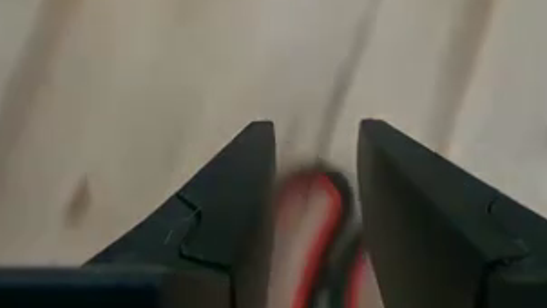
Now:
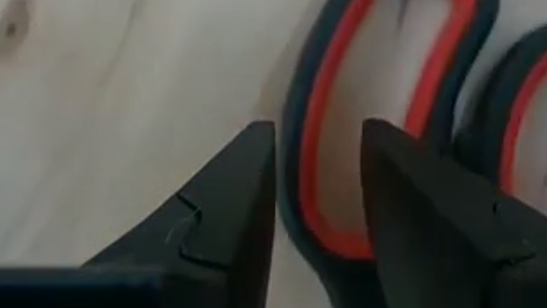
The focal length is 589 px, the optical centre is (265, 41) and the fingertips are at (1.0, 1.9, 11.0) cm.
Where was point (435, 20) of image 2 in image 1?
[321, 215]
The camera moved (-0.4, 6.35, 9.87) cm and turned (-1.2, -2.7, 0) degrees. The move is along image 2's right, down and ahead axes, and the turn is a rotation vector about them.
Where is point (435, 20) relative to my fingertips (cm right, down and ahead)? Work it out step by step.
Match in image 1: (321, 215)
Lens distortion: small
With the camera's turn undone = (321, 215) rotated by (1.2, 2.7, 0) degrees = (349, 203)
Parallax in y = 203 - 20 = 183 px
Pixels from centre = 203 - 41 = 162 px
Depth = (focal length * move down - pixels from centre * move ahead) / parallax = (589 * 6.35 - 162 * 9.87) / 183 = (3740.15 - 1598.94) / 183 = 2141.21 / 183 = 11.7 cm
Right of the camera = (x - centre x) * depth / focal length = (435 - 265) * 11.7 / 589 = 3.4 cm
Down from the camera = (y - centre y) * depth / focal length = (20 - 41) * 11.7 / 589 = -0.4 cm
From the fingertips = (right, down, depth) - fingertips = (3.4, -0.4, 11.7) - (1.0, 1.9, 11.0) = (2.4, -2.3, 0.7) cm
Between the fingers? no
